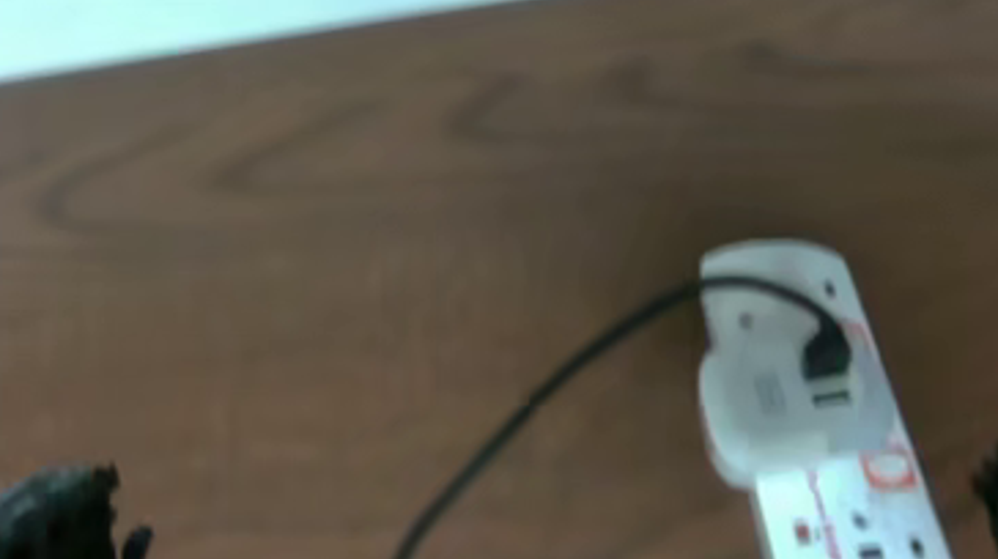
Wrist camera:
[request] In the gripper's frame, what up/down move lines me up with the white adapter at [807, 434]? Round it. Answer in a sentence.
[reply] The gripper should go 14 cm down.
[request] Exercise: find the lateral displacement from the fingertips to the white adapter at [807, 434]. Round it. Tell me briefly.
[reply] Just about 10 cm to the right.
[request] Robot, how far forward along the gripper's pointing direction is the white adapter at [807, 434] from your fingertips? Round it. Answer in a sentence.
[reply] I'd say 19 cm.
